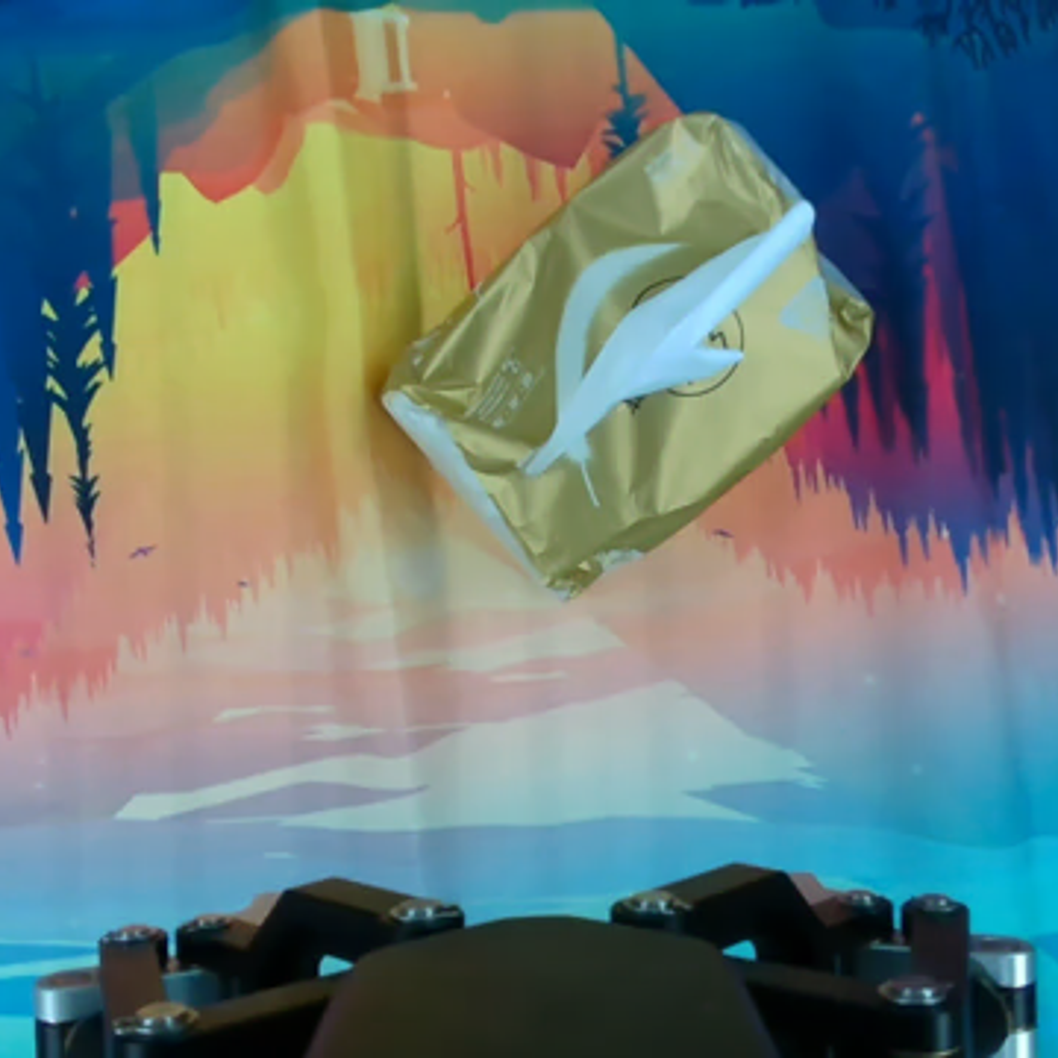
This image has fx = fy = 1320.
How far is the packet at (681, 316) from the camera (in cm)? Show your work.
Real size ≈ 12.8 cm
Edge pixels: (471, 504), (807, 205)
Size in pixels = sqrt((807 - 471)^2 + (504 - 205)^2) = 450 px
Distance from the camera = focal length * real size / size in pixels = 1320 * 12.8 / 450 = 37.5 cm
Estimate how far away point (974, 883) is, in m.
0.44
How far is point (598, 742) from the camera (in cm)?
44.1
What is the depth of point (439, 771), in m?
0.44
